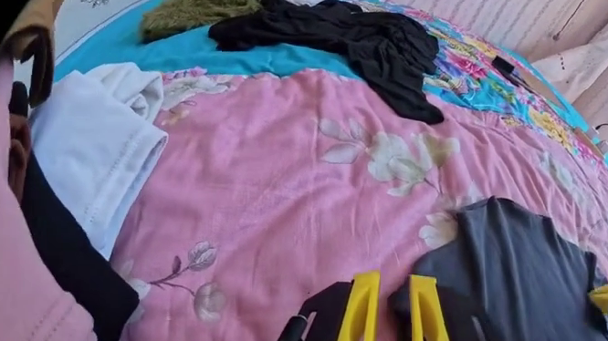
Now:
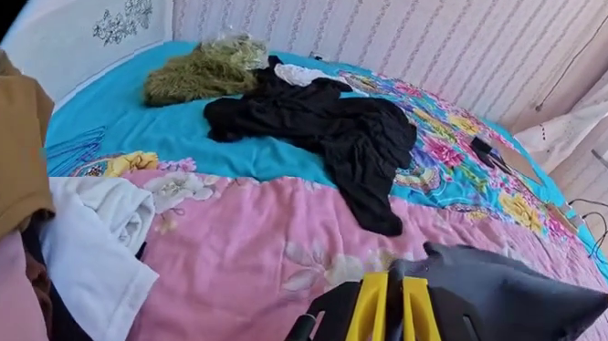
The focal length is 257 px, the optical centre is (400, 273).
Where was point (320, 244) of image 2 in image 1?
[357, 124]
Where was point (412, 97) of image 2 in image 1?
[424, 19]
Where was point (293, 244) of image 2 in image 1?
[327, 121]
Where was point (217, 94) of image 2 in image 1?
[220, 18]
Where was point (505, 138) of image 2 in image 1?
[523, 64]
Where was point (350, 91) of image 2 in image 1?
[361, 10]
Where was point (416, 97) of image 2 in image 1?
[429, 20]
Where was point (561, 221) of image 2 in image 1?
[589, 145]
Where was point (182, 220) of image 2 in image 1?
[194, 109]
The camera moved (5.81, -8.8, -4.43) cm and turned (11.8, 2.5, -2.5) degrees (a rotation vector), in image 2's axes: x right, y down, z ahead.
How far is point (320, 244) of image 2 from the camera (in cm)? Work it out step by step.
Same point in image 1: (357, 124)
Lens distortion: too large to triangulate
Depth by eye ≈ 37.4 cm
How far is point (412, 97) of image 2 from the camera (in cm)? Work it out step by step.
Same point in image 1: (424, 19)
Lens distortion: too large to triangulate
Depth by eye ≈ 108.9 cm
